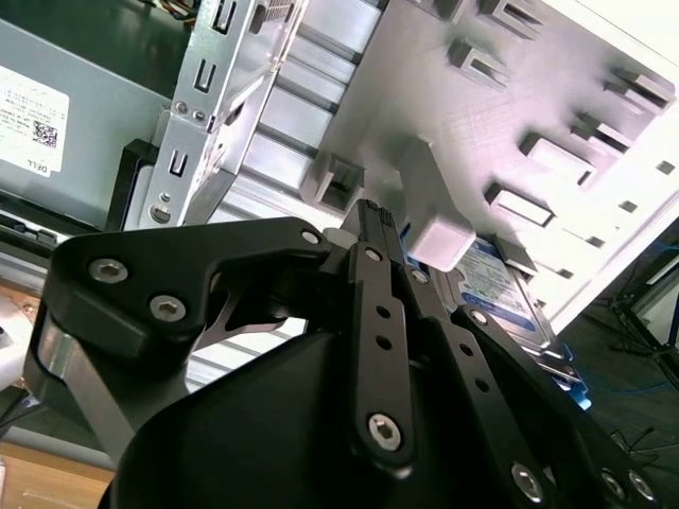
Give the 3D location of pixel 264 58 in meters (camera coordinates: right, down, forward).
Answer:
(-0.039, -0.102, 0.219)

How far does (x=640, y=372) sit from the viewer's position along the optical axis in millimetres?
1561

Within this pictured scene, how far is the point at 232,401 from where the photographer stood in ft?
0.216

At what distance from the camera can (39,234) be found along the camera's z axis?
19.6 centimetres

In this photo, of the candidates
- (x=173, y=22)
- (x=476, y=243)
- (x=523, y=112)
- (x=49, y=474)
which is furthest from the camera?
(x=49, y=474)

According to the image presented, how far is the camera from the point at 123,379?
7.0 centimetres

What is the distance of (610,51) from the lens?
29.0 cm

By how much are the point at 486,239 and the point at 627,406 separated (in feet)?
5.798

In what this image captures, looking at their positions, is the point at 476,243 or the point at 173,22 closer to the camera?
the point at 173,22

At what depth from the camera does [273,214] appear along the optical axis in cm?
37.7

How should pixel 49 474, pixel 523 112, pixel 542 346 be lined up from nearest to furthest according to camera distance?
pixel 542 346, pixel 523 112, pixel 49 474

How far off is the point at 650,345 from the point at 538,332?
3.618 ft

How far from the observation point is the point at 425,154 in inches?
12.01

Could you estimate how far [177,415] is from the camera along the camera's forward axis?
60 mm

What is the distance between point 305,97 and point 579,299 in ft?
1.073

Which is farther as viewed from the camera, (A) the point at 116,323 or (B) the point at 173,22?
(B) the point at 173,22

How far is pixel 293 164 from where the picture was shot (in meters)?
0.350

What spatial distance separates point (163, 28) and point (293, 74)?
93mm

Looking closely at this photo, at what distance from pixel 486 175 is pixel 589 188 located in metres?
0.087

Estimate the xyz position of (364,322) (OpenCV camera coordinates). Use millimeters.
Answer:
(5, 15, 88)

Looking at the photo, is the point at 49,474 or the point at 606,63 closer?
the point at 606,63

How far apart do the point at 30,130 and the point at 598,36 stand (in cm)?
34.5

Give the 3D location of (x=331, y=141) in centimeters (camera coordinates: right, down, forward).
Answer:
(-0.6, -8.8, 33.4)
